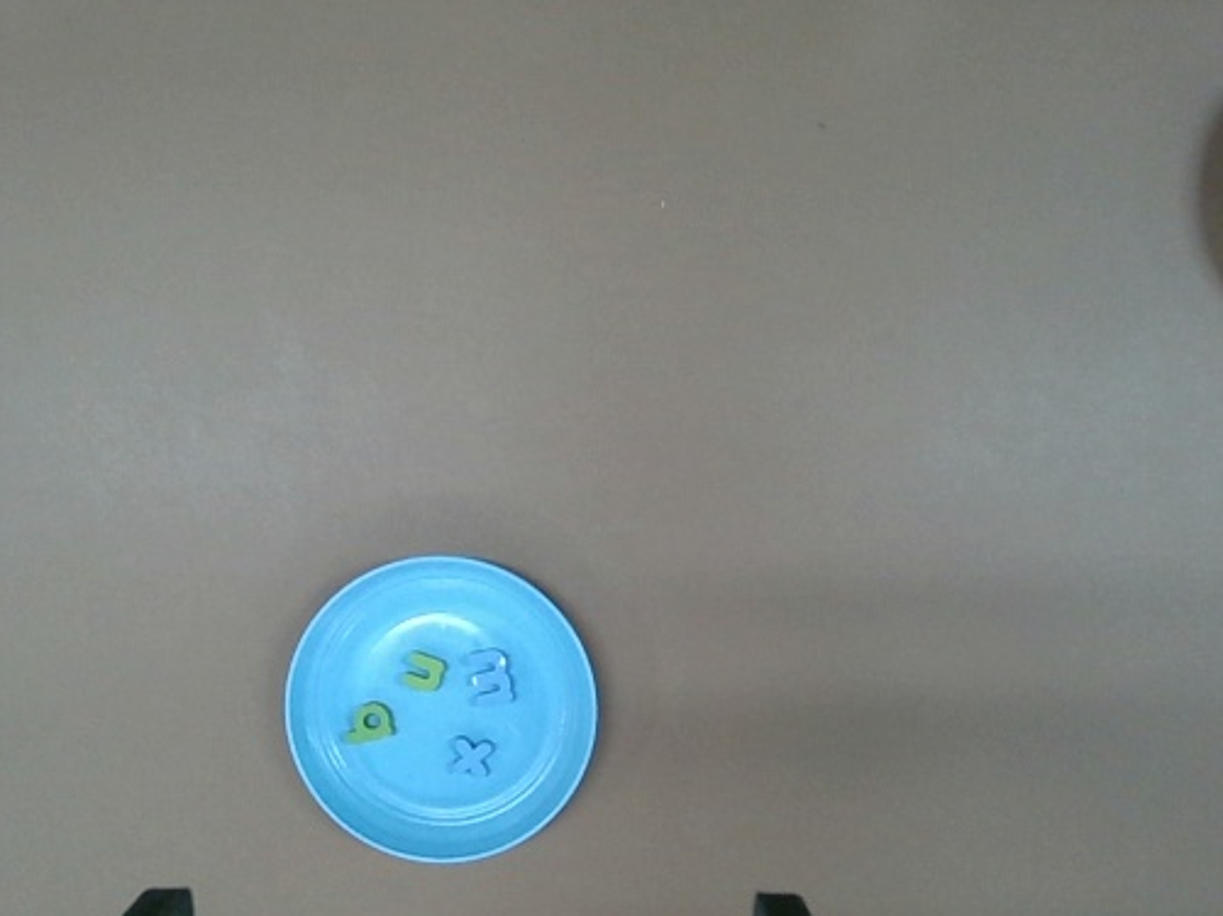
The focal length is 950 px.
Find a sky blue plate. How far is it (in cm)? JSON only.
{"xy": [530, 609], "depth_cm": 61.0}
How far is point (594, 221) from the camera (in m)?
0.600
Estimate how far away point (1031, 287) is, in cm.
59.9
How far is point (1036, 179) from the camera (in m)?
0.594
